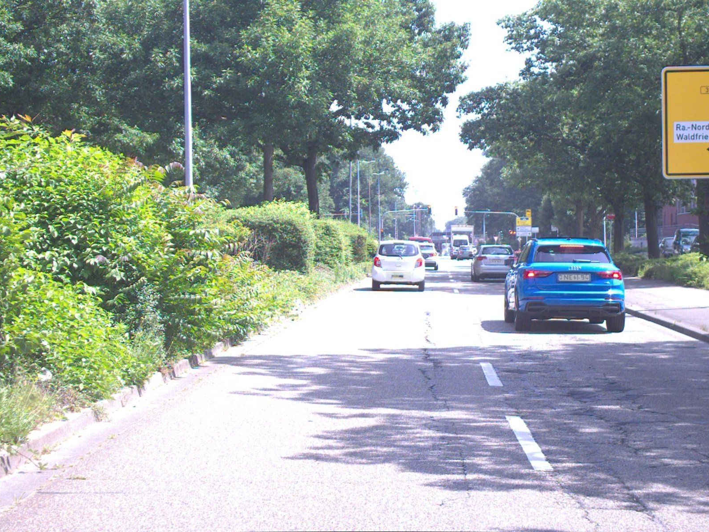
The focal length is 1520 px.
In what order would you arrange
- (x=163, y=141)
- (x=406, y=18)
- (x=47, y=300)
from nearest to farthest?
1. (x=47, y=300)
2. (x=406, y=18)
3. (x=163, y=141)

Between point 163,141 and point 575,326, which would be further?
point 163,141

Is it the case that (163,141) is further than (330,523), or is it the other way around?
(163,141)

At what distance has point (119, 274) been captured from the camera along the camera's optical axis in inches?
615

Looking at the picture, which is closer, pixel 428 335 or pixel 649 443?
pixel 649 443

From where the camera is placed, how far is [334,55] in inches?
1832

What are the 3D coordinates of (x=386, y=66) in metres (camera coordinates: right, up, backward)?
(1.08, 6.75, -51.75)

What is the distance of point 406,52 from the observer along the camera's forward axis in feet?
169

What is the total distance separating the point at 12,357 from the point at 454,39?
2115 inches

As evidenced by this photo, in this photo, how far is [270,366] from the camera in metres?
18.2

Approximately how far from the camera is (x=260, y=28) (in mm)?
49206

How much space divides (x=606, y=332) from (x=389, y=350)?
572cm

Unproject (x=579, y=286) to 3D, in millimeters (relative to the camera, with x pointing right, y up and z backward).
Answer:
(3599, -319, -24292)

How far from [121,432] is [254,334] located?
10038 mm

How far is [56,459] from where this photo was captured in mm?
10453

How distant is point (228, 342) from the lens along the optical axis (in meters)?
18.3

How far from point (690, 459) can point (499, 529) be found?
3210 millimetres

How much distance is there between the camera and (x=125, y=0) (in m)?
55.0

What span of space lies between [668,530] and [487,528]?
3.25ft

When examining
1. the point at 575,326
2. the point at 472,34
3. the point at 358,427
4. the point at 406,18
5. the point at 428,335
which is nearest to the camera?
the point at 358,427

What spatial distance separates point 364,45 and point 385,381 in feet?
99.1

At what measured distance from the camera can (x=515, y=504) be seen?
8.93 meters

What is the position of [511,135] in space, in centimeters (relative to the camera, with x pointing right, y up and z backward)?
(649, 534, -6283)
